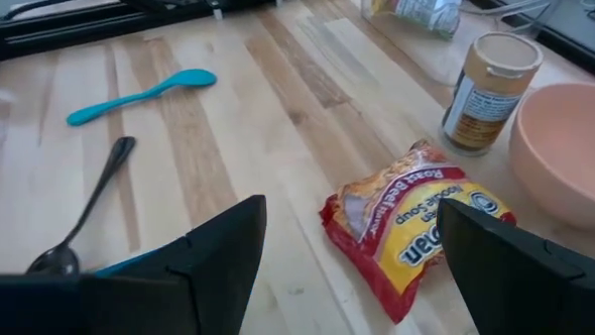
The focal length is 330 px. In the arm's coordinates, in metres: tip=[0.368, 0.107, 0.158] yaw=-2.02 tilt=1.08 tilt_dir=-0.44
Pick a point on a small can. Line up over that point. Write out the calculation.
Small can: pixel (502, 62)
Where the gripper would land: below the image
Offset right in the image ≈ 0.144 m
Offset up in the image ≈ 0.190 m
Image right, in the arm's axes = (cos(yaw), sin(yaw)) = (cos(-2.02), sin(-2.02)) = (-0.434, -0.901)
Image up, in the arm's axes = (-sin(yaw), cos(yaw)) = (0.901, -0.434)
Move = offset right × image right + offset up × image up = 0.144 × (-0.434, -0.901) + 0.190 × (0.901, -0.434) = (0.109, -0.212) m
Target = tip + move = (0.368, 0.107) + (0.109, -0.212) = (0.477, -0.105) m
Length of the move = √(0.109² + (-0.212)²) = 0.238 m
Lined up to begin with (within 0.02 m)? 0.238 ≥ 0.02, so no
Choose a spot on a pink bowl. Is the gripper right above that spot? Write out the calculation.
Pink bowl: pixel (577, 146)
Where the gripper would land: below the image
Offset right in the image ≈ 0.245 m
Offset up in the image ≈ 0.167 m
Image right, in the arm's axes = (cos(yaw), sin(yaw)) = (cos(-2.02), sin(-2.02)) = (-0.434, -0.901)
Image up, in the arm's axes = (-sin(yaw), cos(yaw)) = (0.901, -0.434)
Move = offset right × image right + offset up × image up = 0.245 × (-0.434, -0.901) + 0.167 × (0.901, -0.434) = (0.044, -0.293) m
Target = tip + move = (0.368, 0.107) + (0.044, -0.293) = (0.412, -0.186) m
Length of the move = √(0.044² + (-0.293)²) = 0.296 m
Lined up (within 0.02 m)? 0.296 ≥ 0.02, so no
